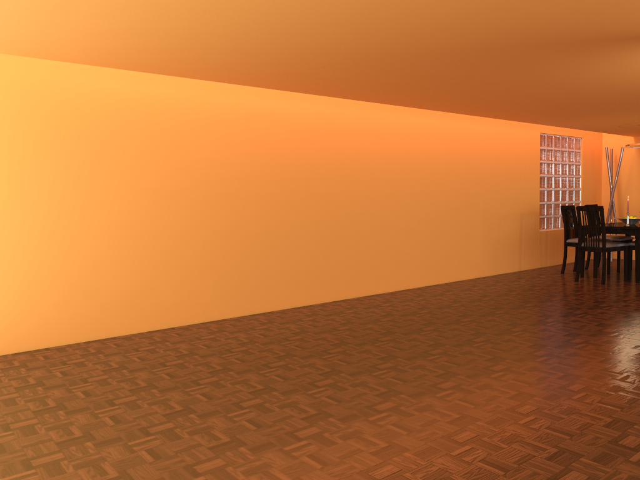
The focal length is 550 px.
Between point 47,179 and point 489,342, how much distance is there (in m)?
2.95

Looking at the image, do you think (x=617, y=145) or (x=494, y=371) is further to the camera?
(x=617, y=145)

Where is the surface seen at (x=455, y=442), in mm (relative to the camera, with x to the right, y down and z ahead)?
(497, 745, 2035)

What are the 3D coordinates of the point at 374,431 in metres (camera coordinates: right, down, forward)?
(0.21, 0.74, 2.15)

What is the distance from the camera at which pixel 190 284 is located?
4.13m

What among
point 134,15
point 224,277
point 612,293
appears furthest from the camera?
point 612,293

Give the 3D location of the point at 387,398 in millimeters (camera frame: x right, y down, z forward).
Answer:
(304, 717, 2507)

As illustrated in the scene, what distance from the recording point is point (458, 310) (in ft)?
14.6

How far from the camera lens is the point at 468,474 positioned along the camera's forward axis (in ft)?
5.90

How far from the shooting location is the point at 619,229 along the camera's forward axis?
5.82 meters

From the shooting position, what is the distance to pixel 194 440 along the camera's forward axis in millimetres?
2094

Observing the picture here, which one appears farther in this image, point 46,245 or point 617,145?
point 617,145

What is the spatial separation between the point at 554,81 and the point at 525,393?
2.41 meters

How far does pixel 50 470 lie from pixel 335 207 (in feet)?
11.3

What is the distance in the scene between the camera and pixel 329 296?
16.3ft

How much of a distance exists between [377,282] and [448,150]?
169 centimetres

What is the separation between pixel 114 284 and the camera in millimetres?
3779

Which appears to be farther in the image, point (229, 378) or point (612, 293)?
point (612, 293)

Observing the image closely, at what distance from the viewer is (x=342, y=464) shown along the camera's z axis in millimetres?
1885

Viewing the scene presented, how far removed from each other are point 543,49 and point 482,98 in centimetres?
147

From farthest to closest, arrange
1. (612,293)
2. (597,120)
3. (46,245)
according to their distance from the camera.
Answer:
(597,120), (612,293), (46,245)

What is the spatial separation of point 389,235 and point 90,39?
133 inches

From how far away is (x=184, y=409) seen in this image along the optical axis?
95.5 inches
